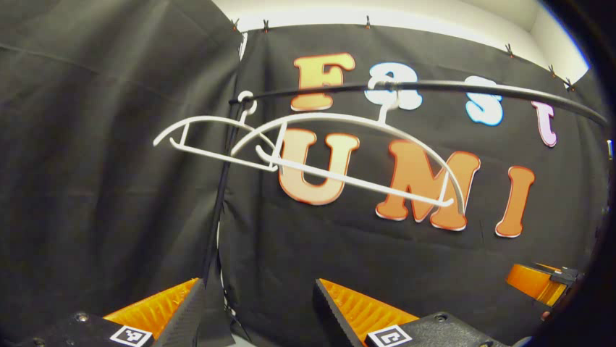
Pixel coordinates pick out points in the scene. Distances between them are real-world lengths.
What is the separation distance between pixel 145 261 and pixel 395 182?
35.65 inches

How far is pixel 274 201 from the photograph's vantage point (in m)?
0.915

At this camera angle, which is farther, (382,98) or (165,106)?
(382,98)

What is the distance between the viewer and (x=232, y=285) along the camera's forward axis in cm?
96.3

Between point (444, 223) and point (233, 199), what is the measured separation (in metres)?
0.869

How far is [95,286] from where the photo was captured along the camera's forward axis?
1.218ft

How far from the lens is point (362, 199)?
807mm

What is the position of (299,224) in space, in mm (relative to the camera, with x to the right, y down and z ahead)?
(-29, 222, 874)

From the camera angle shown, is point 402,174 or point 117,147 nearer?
point 117,147

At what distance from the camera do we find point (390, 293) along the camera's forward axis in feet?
2.413

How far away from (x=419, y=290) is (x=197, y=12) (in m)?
1.502

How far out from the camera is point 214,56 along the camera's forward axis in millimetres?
818

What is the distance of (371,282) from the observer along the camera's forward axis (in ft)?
2.512

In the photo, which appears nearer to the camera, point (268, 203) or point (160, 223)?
point (160, 223)

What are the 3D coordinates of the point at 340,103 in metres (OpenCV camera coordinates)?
(0.131, -0.295, 0.838)

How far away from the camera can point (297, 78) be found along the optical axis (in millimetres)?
903

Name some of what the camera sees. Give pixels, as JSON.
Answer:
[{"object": "small square black-and-white marker tag", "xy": [131, 335]}]

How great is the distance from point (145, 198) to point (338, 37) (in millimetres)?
1066
